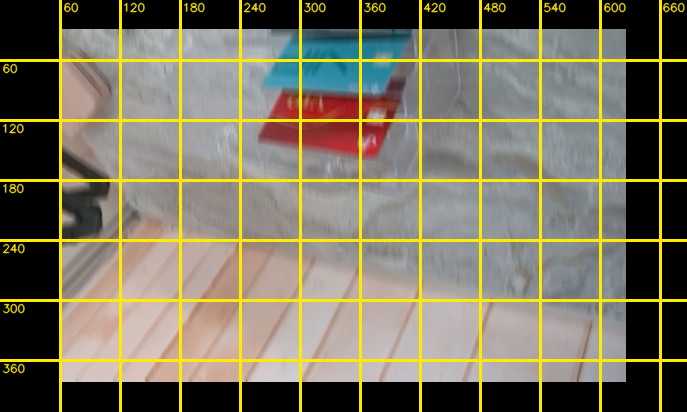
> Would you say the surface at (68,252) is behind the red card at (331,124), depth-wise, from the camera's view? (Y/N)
Y
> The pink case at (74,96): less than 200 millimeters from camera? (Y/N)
N
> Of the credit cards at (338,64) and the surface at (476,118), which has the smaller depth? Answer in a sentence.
The credit cards at (338,64) and the surface at (476,118) differ in depth, and the closer of them is the credit cards at (338,64).
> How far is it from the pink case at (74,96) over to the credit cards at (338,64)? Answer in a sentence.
The estimated distance from the credit cards at (338,64) to the pink case at (74,96) is 412 millimeters.
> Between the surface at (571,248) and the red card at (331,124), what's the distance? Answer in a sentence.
distance from the surface at (571,248) to the red card at (331,124) is roughly 202 millimeters
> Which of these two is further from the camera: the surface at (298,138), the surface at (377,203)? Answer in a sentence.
Depth comparison of the surface at (298,138) and the surface at (377,203): the farther is the surface at (377,203).
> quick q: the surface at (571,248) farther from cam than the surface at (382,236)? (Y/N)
N
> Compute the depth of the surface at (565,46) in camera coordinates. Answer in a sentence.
From the viewpoint of this photo, the surface at (565,46) is 291 millimeters away.
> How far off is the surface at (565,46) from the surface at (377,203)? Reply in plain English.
Straight-line distance, the surface at (377,203) to the surface at (565,46): 197 millimeters.
